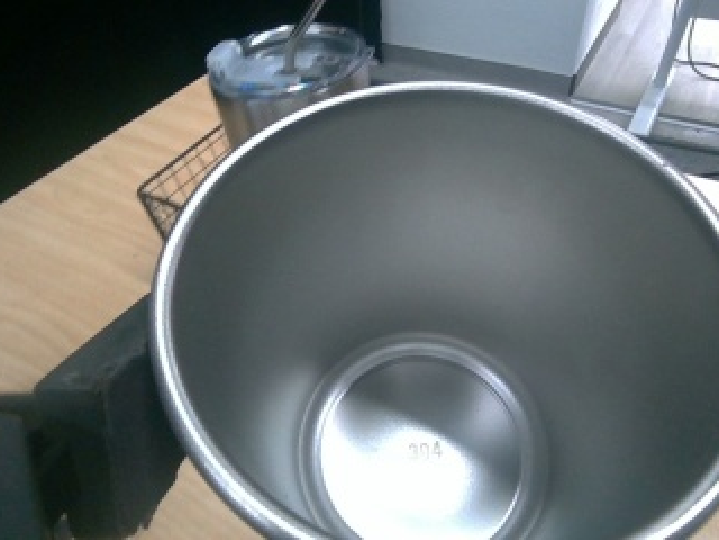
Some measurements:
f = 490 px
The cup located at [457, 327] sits 11.6 centimeters from the camera.
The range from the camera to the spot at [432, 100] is 9.0 centimeters.
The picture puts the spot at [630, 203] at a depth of 8.1 centimeters.
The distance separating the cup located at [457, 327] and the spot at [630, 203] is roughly 4.9 centimeters.
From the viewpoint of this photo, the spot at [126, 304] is 38.6 centimeters away.
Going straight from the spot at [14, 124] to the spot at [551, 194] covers 131.4 centimeters.
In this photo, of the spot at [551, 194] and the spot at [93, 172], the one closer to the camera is the spot at [551, 194].
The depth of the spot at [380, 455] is 10.4 centimeters.
